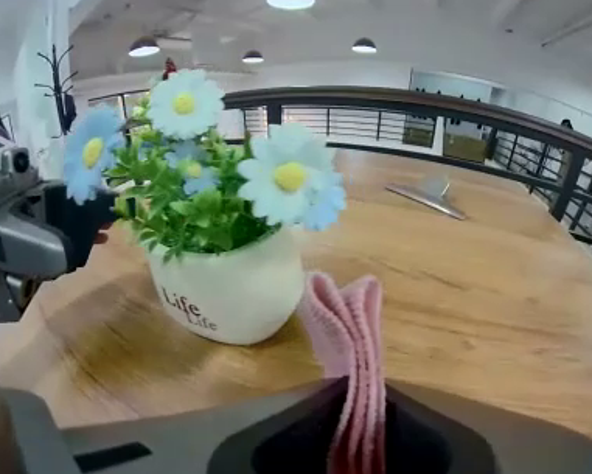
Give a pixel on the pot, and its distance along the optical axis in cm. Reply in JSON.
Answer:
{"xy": [224, 289], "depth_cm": 15.1}

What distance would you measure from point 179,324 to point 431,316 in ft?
0.705

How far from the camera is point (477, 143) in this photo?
416.1 cm

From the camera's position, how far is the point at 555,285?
16.7 cm

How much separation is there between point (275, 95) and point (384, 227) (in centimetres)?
85.3

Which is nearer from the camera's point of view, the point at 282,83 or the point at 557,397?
the point at 557,397

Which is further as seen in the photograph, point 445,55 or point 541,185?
point 445,55

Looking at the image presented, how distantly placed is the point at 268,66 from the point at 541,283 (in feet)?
21.979

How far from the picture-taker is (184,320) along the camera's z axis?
17.6 centimetres

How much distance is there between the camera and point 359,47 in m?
4.114

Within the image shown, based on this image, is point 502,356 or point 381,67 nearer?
point 502,356

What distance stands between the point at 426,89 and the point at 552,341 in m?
6.756

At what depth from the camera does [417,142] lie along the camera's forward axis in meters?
4.679

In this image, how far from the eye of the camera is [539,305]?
0.150 metres

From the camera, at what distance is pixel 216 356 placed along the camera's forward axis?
6.45 inches

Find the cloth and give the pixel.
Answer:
(353, 362)

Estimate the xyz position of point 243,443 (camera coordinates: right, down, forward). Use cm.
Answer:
(-1.7, 5.0, 4.8)

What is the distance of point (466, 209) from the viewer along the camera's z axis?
1.176 ft

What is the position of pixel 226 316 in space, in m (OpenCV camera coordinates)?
(-0.049, 0.052, 0.157)
